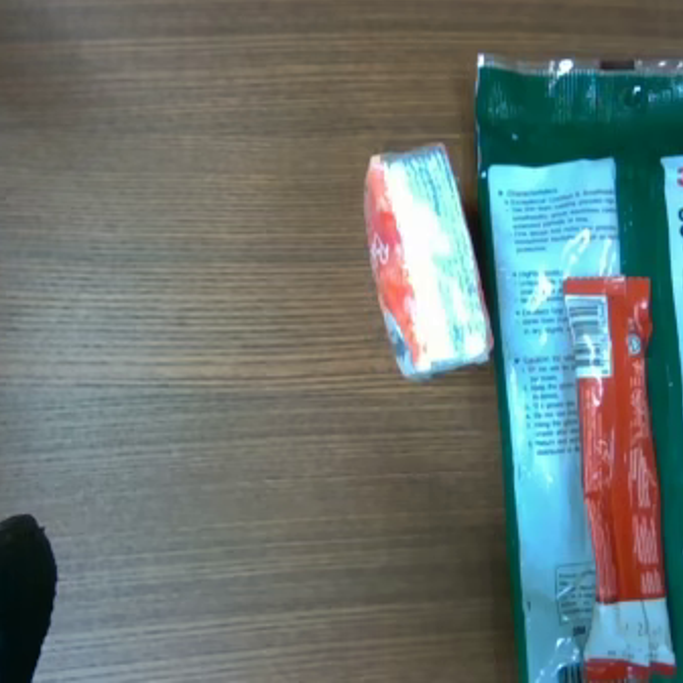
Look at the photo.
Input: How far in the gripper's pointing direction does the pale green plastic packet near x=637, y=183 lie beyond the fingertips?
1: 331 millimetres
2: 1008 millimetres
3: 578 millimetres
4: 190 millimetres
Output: 4: 190 millimetres
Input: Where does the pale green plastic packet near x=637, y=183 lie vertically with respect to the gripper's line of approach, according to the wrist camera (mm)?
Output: Up 5 millimetres.
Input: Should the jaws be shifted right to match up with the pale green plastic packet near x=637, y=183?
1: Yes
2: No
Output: 1: Yes
